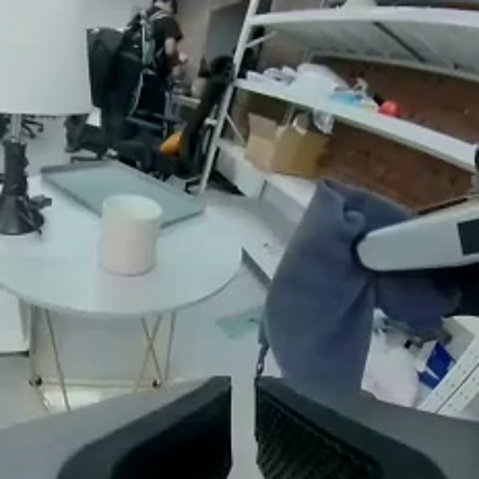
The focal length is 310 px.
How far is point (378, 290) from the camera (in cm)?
18.8
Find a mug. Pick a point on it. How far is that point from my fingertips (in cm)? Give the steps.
Where the fingertips would meet: at (260, 370), depth ~ 11.0 cm
Mug: at (129, 232), depth ~ 39.7 cm
Ahead = object depth - fingertip depth = 39.7 - 11.0 = 28.7 cm
Right of the fingertips ~ -15.2 cm
Down from the fingertips ~ -4.7 cm
Straight-line distance = sqrt(ahead**2 + right**2 + down**2) = sqrt(28.7**2 + (-15.2)**2 + (-4.7)**2) = 32.8 cm
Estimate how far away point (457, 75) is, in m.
1.289
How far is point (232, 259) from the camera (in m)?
0.544
